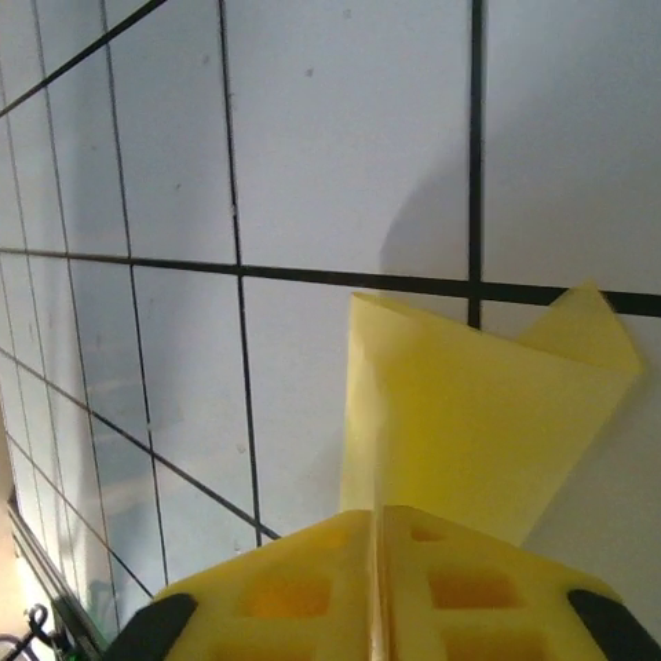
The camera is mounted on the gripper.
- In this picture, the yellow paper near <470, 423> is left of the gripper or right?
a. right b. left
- a
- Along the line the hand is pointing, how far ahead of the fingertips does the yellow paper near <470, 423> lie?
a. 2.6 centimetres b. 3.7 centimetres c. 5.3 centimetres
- b
